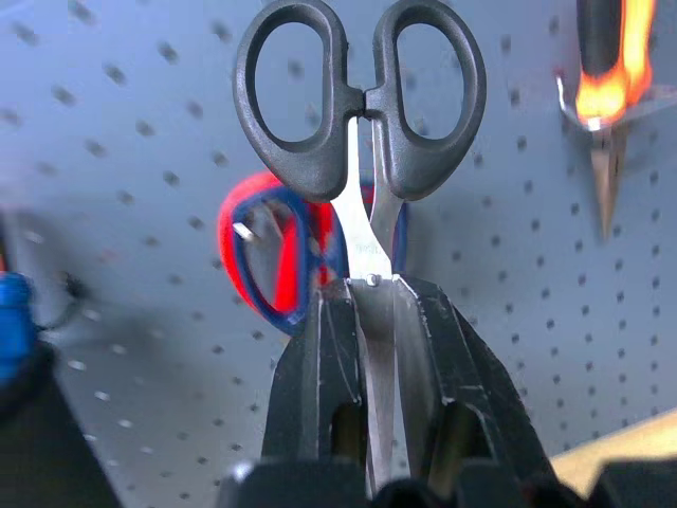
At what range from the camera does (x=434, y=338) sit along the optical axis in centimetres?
7.4

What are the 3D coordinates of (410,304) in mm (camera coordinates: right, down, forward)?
(15, 10, 88)

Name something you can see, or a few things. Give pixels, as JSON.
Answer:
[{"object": "black scissors", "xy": [360, 118]}]

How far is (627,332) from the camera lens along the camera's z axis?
29.6cm

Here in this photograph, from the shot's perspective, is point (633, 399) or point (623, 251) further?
point (633, 399)

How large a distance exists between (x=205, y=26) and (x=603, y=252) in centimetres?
26.3

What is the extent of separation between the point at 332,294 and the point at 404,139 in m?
0.042

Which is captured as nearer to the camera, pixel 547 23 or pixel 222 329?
pixel 547 23

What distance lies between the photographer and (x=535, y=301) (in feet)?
0.891

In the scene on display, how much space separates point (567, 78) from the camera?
0.215 m

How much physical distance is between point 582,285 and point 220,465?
28.0cm

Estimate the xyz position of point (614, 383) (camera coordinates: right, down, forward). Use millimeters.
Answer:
(210, 97, 314)

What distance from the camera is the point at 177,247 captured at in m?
0.229

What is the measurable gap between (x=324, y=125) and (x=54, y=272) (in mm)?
199

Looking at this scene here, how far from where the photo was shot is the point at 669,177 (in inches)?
9.71

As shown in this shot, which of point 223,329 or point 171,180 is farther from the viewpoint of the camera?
point 223,329

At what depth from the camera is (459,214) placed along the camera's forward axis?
23.8 centimetres

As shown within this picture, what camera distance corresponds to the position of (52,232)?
22.0 cm
